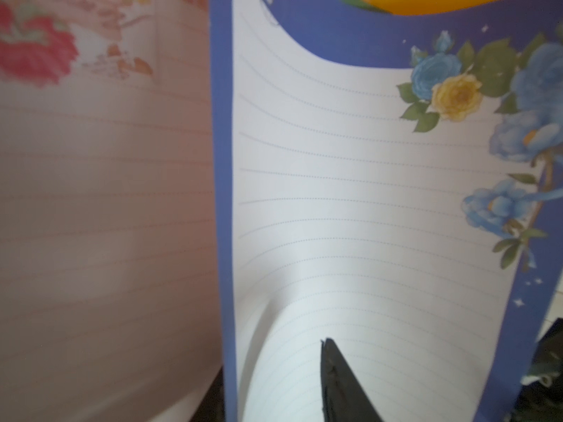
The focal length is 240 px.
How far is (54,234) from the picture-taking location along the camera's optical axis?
0.059 metres

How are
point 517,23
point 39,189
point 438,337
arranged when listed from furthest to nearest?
1. point 438,337
2. point 517,23
3. point 39,189

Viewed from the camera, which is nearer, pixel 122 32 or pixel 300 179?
pixel 122 32

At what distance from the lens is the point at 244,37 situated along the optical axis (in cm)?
7.2

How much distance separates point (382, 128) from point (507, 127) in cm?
4.3

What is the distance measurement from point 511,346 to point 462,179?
0.215ft

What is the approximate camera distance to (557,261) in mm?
83

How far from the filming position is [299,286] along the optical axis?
10.5 centimetres

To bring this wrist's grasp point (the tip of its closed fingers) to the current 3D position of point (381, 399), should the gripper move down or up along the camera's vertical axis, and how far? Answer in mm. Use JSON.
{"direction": "down", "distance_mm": 38}

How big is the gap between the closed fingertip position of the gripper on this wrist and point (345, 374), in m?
0.029

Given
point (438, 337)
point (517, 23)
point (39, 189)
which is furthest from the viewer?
point (438, 337)

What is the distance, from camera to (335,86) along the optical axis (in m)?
0.094

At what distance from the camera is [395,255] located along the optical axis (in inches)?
4.32

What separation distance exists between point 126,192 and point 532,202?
13.6cm

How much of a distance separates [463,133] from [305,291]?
89 mm

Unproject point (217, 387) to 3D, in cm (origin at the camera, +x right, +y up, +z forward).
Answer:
(-1.9, -4.8, 6.8)

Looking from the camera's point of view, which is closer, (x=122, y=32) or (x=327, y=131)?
(x=122, y=32)

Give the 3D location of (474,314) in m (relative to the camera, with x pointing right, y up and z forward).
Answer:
(0.082, -0.041, 0.098)

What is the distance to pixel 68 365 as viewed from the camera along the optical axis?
0.066 meters

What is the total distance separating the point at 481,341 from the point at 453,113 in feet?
0.294

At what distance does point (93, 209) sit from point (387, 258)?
113mm

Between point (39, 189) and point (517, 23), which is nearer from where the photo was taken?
point (39, 189)

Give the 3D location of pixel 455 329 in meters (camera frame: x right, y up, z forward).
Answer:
(0.077, -0.049, 0.103)

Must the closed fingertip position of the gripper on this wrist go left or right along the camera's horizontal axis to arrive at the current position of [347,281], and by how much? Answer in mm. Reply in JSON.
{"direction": "right", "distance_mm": 31}

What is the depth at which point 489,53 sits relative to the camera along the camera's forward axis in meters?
0.083

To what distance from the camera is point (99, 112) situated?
6.2cm

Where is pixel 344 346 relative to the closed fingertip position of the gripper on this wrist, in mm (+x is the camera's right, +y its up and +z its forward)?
(31, -13, 25)
